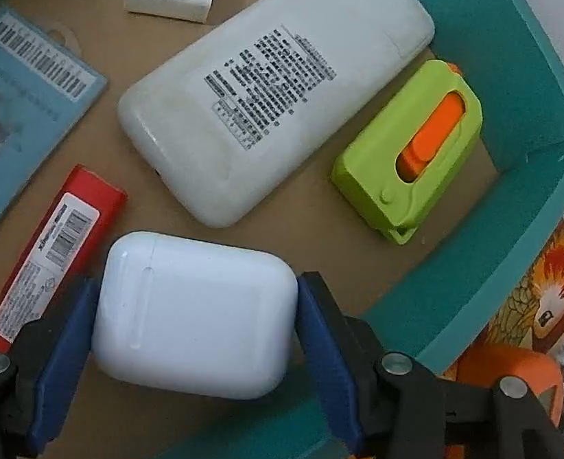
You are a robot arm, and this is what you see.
Input: How much further from the camera does the spot at (374, 59) appear to be than the spot at (465, 398)?
Output: Looks like 6 cm.
Input: Which has more distance from the camera: the white earbud case at (195, 316) or the spot at (473, 244)?
Output: The spot at (473, 244), by depth.
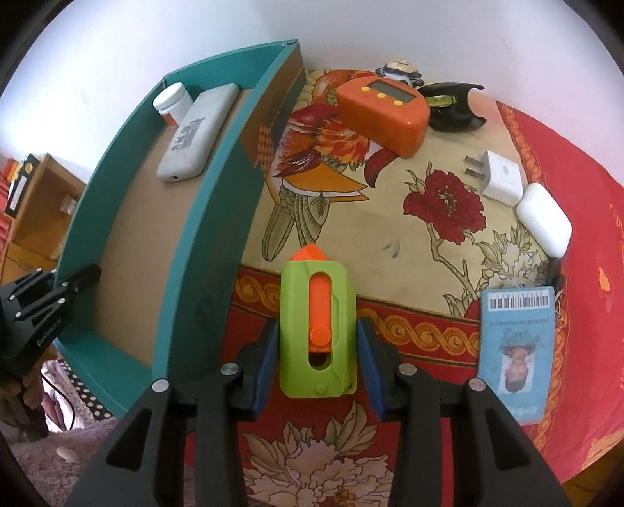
Input: How much further from the camera does the white plug at (499, 177) appear to be than the box at (195, 218)?
Output: Looks like 2 cm.
Input: Which has more distance from the camera: the orange clock at (384, 111) or the spot at (187, 362)?
Output: The orange clock at (384, 111), by depth.
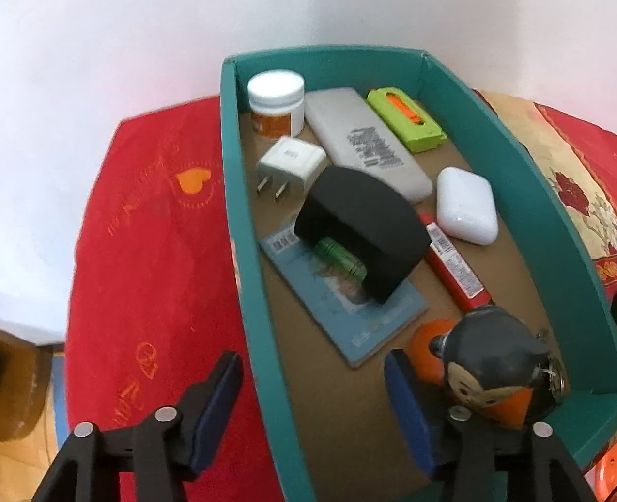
Input: How much further from the camera does the white plug at (291, 160) appear to be than the blue booklet at (363, 321)?
Output: Looks like 4 cm.
Input: Which has more distance from the camera: the red stick at (455, 267) or the white jar at (276, 98)?
Output: The white jar, by depth.
